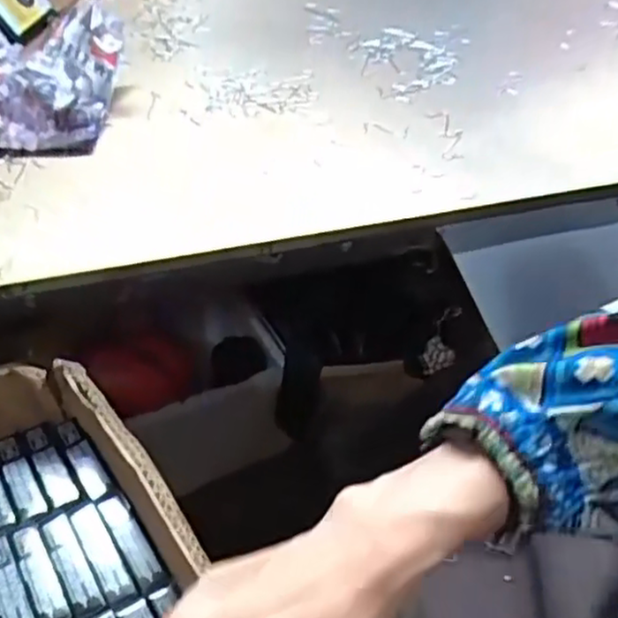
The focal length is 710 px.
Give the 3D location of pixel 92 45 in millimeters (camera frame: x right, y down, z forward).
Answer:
(-170, -206, 554)

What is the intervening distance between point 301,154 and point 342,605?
38.1 centimetres

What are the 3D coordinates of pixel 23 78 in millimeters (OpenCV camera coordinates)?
(-217, -175, 532)

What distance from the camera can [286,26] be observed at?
0.700 m

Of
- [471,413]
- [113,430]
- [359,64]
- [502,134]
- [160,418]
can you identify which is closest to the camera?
[471,413]

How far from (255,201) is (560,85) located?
26.8cm

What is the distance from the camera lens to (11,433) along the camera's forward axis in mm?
469

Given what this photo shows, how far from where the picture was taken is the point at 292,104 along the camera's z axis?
57.7cm

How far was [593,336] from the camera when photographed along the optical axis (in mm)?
316

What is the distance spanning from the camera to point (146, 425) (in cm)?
78.6

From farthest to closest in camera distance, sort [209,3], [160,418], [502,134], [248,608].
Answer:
[160,418], [209,3], [502,134], [248,608]

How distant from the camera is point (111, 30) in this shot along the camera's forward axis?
55.6 centimetres

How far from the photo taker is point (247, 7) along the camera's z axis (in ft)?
2.420

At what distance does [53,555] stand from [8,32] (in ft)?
1.466

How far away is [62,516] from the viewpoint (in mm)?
429

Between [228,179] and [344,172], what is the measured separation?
9.5cm

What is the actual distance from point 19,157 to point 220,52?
21.8 centimetres

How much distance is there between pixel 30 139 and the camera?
1.720ft

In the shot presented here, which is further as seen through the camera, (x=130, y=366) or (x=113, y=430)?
(x=130, y=366)

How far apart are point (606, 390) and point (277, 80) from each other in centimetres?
41.4

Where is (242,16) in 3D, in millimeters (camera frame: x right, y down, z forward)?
(-68, -291, 718)

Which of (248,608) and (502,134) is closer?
(248,608)

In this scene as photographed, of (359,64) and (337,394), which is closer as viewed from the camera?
(359,64)
